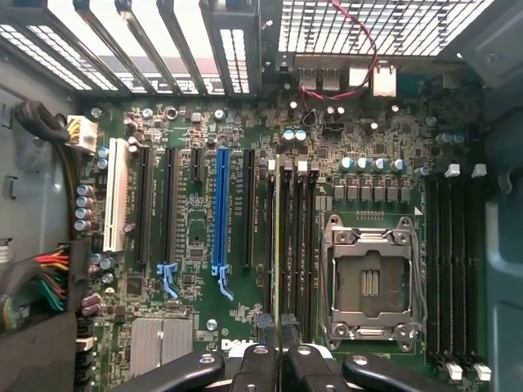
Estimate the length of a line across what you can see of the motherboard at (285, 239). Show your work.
Actual size ≈ 30.5 cm
Edge pixels: (91, 240), (480, 239)
Size in pixels = √((480 − 91)² + (240 − 239)²) = 389 px
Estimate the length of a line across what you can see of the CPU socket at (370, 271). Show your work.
Actual size ≈ 8.4 cm
Edge pixels: (369, 339), (372, 228)
Size in pixels = √((372 − 369)² + (339 − 228)²) = 111 px
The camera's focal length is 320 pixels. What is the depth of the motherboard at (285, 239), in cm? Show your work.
Depth = focal length × actual size ÷ size in pixels = 320 × 30.5 ÷ 389 = 25.1 cm
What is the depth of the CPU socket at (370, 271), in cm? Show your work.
Depth = focal length × actual size ÷ size in pixels = 320 × 8.4 ÷ 111 = 24.2 cm
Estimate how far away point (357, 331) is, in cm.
24.2
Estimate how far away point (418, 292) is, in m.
0.245
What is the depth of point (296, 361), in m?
0.092
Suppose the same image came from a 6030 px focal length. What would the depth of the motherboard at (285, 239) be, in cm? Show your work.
Depth = focal length × actual size ÷ size in pixels = 6030 × 30.5 ÷ 389 = 472.8 cm
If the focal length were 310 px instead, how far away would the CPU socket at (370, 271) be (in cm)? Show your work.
Depth = focal length × actual size ÷ size in pixels = 310 × 8.4 ÷ 111 = 23.5 cm
